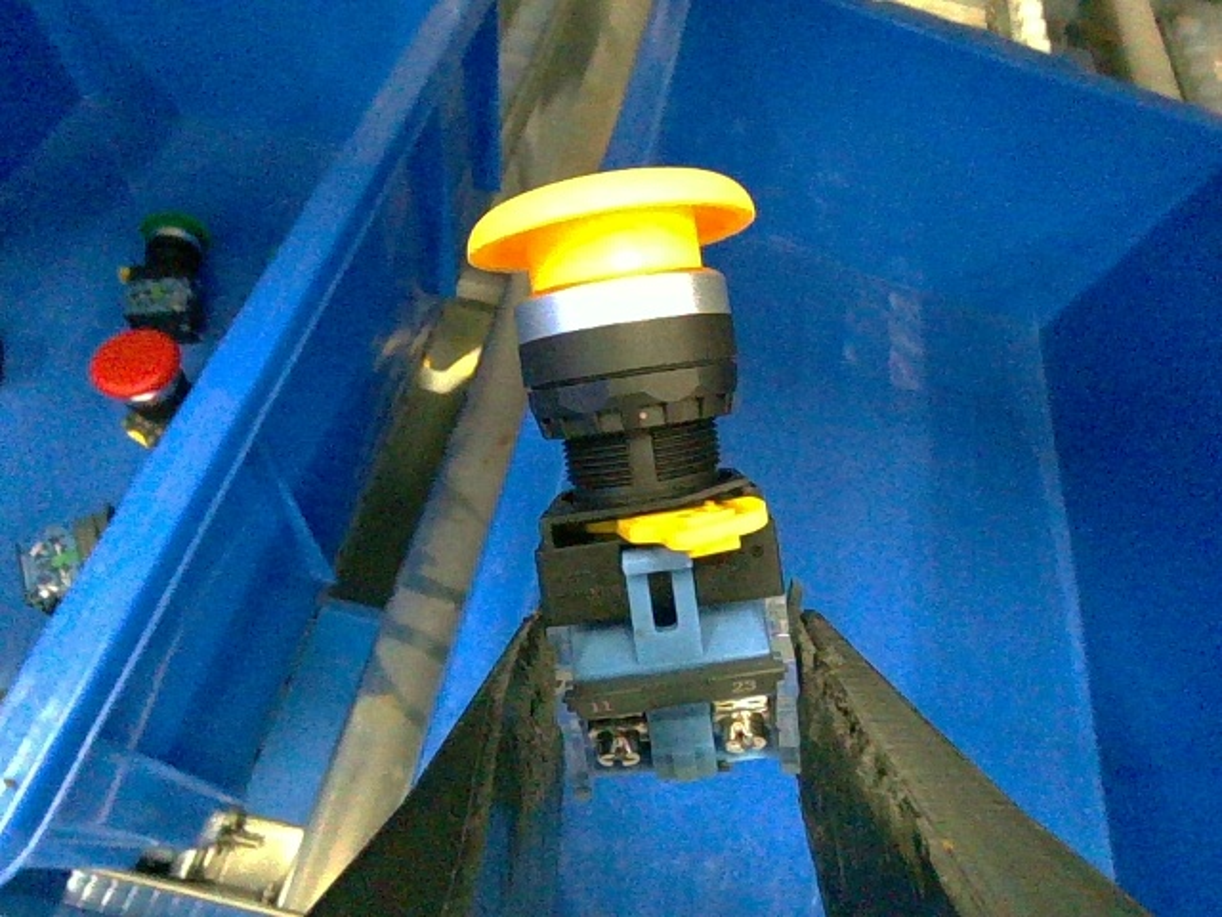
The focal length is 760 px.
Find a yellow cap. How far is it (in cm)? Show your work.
Pixel: (634, 220)
Edge pixels: (469, 249), (752, 204)
Size in pixels = √((752 - 469)² + (249 - 204)²) = 287 px
Real size ≈ 3.4 cm
Distance = focal length · real size / size in pixels = 760 · 3.4 / 287 = 9.0 cm
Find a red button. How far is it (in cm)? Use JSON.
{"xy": [134, 363], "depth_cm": 35.2}
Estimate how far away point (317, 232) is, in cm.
27.7
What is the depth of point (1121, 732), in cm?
39.1
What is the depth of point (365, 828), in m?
0.315
